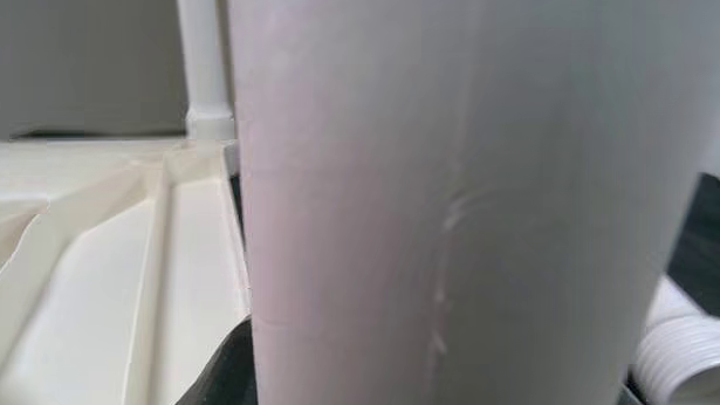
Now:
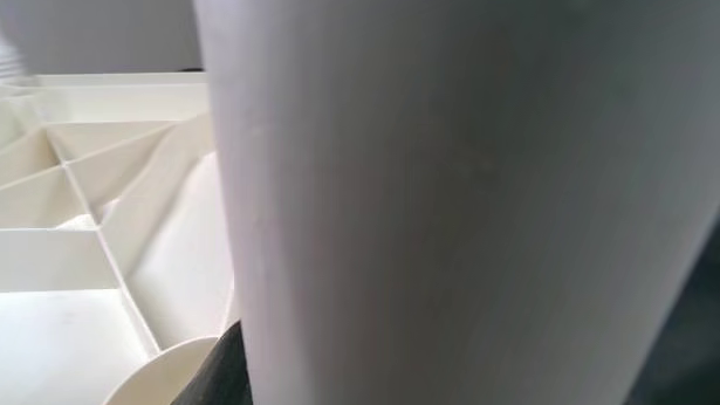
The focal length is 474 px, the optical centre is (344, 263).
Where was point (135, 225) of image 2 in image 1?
[10, 317]
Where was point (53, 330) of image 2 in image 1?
out of view
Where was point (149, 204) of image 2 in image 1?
[21, 292]
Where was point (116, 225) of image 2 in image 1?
out of view
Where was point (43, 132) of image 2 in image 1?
out of view
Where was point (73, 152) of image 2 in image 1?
out of view
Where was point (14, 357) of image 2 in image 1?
out of view
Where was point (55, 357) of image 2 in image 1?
out of view
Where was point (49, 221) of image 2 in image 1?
out of view
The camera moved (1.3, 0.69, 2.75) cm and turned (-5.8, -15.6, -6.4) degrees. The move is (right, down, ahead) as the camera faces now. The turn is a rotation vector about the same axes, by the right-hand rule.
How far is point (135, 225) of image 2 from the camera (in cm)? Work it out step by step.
Match in image 1: (10, 317)
Lens distortion: small
Without the rotation = (10, 317) rotated by (5.8, 15.6, 6.4) degrees = (175, 239)
Disparity in x = 175 - 135 = 40 px
Pixels from centre = 175 - 344 = -169 px
Depth = (focal length · move right - pixels from centre · move ahead) / disparity = (474 · 1.3 - (-169) · 2.75) / 40 = (616.2 - (-464.75)) / 40 = 1080.95 / 40 = 27.0 cm
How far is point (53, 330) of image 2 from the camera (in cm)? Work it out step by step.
Match in image 1: out of view, so can't triangulate
Depth by eye ≈ 20.4 cm
